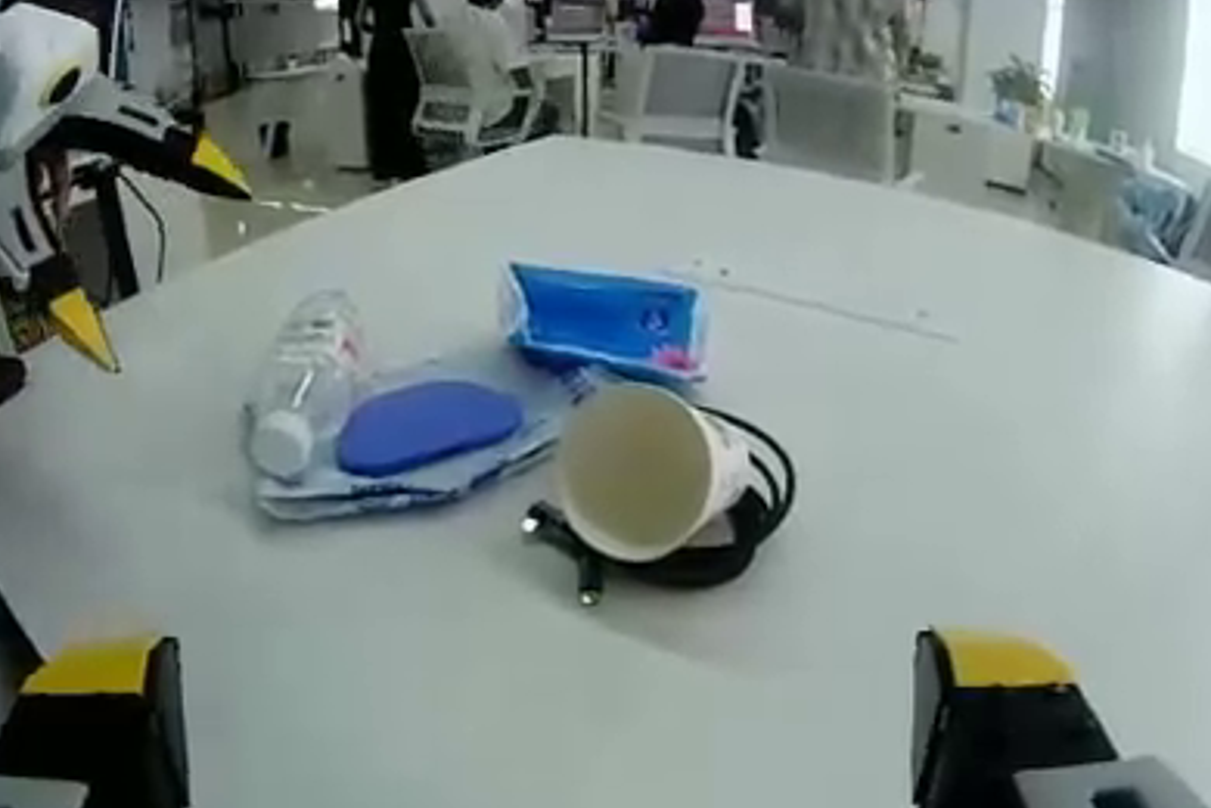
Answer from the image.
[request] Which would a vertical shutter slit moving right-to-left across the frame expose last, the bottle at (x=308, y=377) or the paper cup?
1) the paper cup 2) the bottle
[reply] 2
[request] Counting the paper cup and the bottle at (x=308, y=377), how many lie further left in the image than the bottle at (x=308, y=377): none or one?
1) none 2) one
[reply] 1
